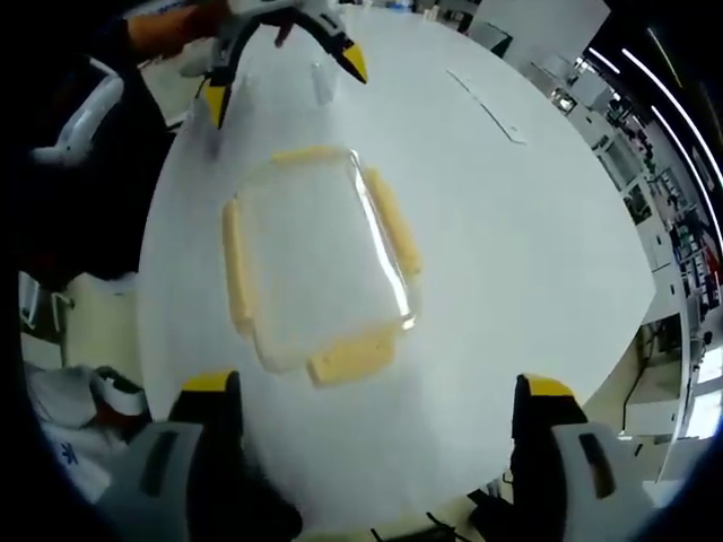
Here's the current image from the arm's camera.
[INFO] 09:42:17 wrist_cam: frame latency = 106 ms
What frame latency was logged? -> 106 ms
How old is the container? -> Can't tell from the photo
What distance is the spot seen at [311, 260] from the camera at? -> 19.8 cm
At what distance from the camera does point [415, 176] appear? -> 25.1 cm
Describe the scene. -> A clear container with pale yellow latches sits on a white table, with yellow-tipped gripper fingers at the bottom of the view. Another yellow-tipped gripper is at the top left, near a person. Cluttered white work surfaces and bright ceiling lights are in the background.
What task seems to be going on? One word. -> Handling
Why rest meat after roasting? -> Resting helps the meat hold on to its juices when it is cut.
